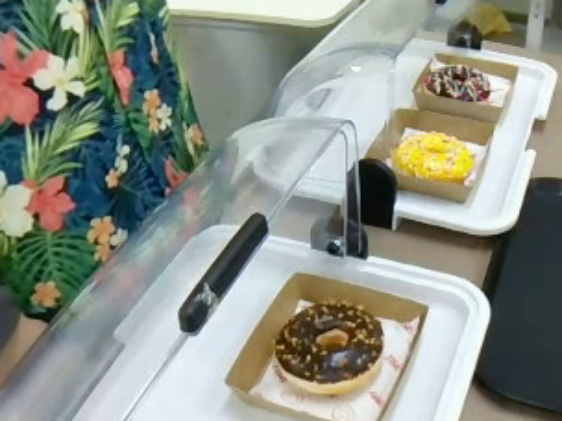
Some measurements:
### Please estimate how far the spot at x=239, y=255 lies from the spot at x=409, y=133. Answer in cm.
52.5

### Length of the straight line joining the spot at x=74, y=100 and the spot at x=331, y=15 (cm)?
70.3

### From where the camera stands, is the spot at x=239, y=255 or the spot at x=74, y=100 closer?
spot at x=239, y=255

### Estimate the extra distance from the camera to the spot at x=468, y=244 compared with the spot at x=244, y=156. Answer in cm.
16.6

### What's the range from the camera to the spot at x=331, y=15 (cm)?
117.6

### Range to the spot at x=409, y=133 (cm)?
85.3

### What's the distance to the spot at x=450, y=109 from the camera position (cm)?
87.3

